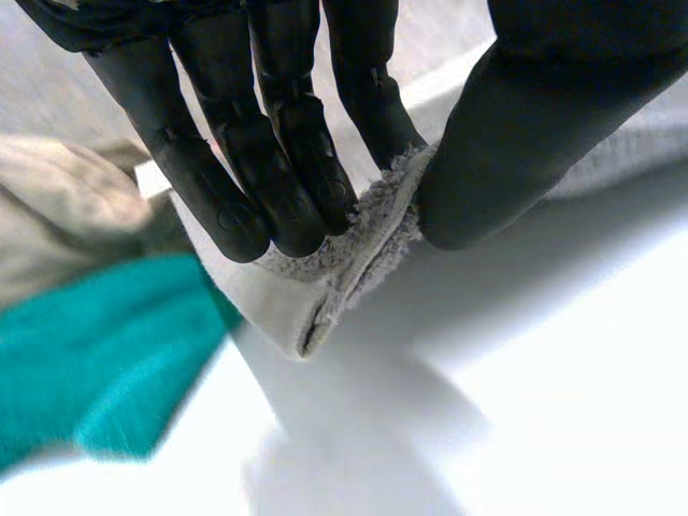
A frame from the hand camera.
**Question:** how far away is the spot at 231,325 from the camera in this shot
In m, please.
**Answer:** 0.315 m.

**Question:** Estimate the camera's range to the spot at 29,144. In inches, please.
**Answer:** 15.3 in.

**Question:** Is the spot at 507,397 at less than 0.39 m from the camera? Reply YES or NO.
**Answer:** YES.

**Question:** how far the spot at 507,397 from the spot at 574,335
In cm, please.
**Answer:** 5.1 cm.

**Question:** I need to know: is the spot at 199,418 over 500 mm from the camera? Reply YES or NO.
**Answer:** NO.

